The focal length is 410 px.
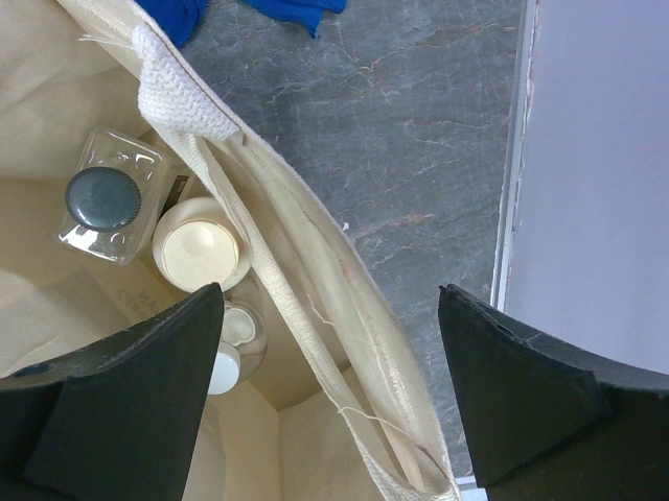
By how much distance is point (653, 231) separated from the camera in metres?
0.352

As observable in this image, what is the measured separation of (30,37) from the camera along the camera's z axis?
16.3 cm

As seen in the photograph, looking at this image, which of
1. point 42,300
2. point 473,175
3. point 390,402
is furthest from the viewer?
point 473,175

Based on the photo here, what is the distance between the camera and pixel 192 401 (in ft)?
0.386

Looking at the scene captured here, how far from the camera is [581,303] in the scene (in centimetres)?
42.8

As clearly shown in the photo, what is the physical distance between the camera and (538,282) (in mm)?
488

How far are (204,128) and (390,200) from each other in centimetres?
34.3

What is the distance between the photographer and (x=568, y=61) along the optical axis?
1.432 ft

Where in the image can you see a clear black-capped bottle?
[105,198]

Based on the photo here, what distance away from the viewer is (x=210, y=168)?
0.181 meters

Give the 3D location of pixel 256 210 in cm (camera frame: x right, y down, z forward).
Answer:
(-5.4, -2.9, 28.4)

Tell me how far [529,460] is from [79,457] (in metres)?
0.083

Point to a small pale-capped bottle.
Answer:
(235, 339)

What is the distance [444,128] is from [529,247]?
18.7 centimetres

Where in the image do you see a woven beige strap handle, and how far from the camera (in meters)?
(172, 88), 0.107 meters

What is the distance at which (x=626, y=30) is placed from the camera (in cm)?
37.2

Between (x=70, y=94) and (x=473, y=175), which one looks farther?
(x=473, y=175)

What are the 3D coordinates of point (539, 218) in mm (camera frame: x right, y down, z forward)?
(245, -40, 484)

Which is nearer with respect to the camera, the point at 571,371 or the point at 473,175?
the point at 571,371

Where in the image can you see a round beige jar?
(199, 245)

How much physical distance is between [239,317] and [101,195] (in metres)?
0.130
